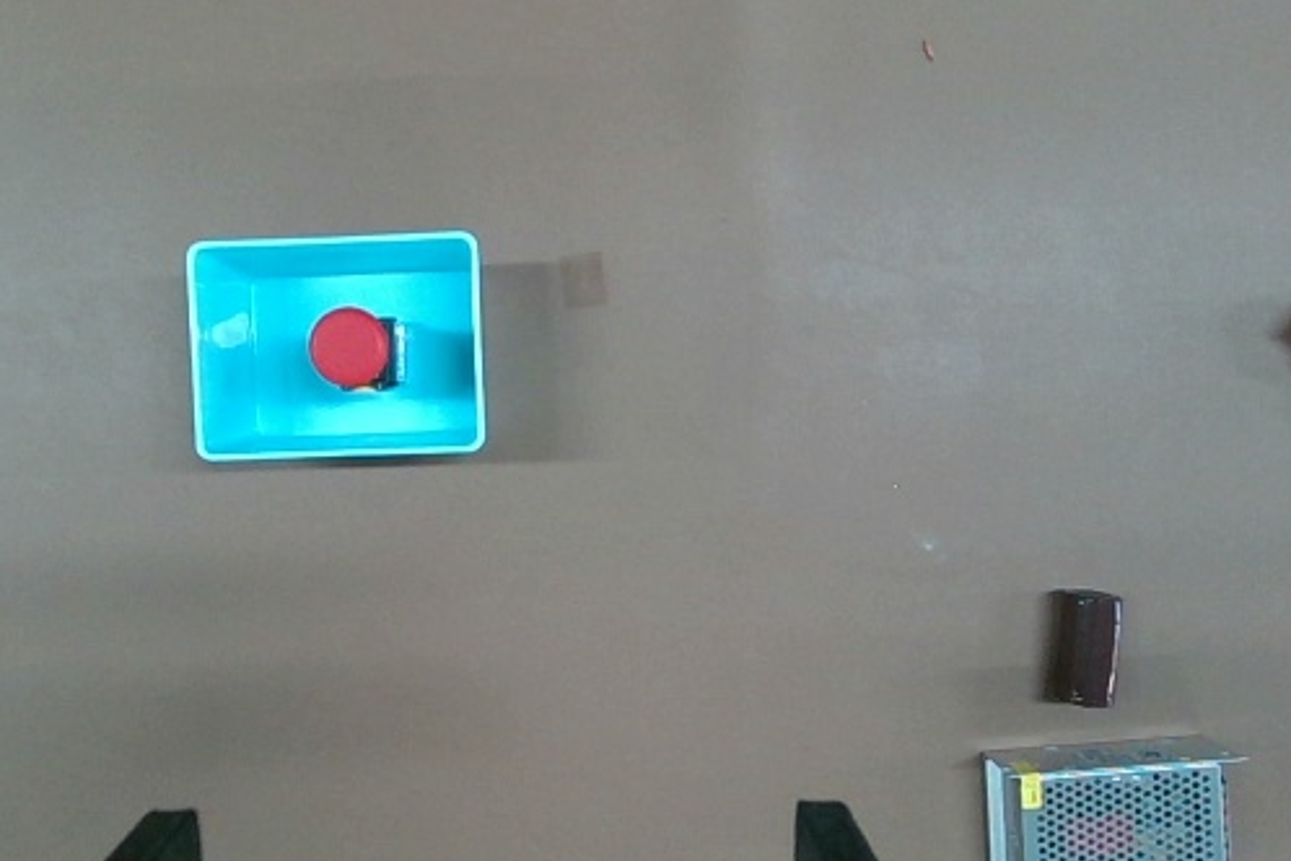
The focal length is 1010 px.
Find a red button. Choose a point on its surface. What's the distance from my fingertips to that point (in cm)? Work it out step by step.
Where the fingertips would meet: pixel (505, 829), depth ≈ 16.4 cm
Red button: pixel (348, 346), depth ≈ 48.4 cm
Ahead = object depth − fingertip depth = 48.4 − 16.4 = 32.0 cm
Right of the fingertips ≈ -9.5 cm
Down from the fingertips ≈ -11.2 cm
Distance = √(ahead² + right² + down²) = √(32.0² + (-9.5)² + (-11.2)²) = 35.2 cm
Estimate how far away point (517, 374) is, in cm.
56.4
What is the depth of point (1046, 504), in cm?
56.5
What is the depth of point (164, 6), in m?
0.556
